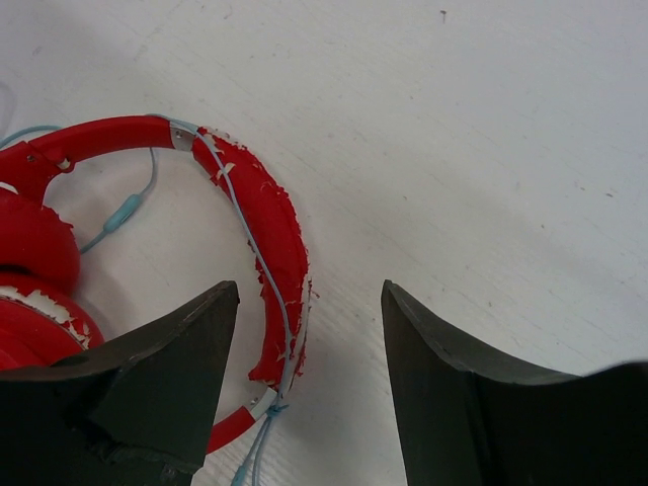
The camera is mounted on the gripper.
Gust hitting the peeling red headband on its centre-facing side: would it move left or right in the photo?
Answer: left
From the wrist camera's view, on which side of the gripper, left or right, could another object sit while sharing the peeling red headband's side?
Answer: left
